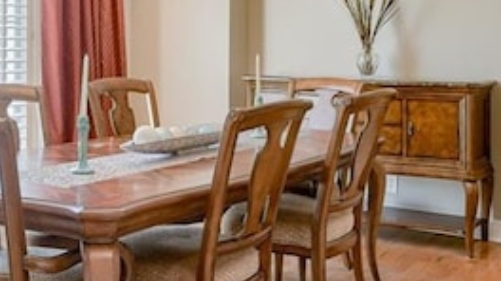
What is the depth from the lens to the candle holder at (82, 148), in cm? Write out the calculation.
Edge pixels: (86, 116), (83, 175)
Real size parallel to the image plane ≈ 21.0 cm
Size in the image = √((86 - 83)² + (175 - 116)²) = 59 px
Focal length ≈ 730 px
Distance = focal length · real size / size in the image = 730 · 21.0 / 59 = 259.8 cm
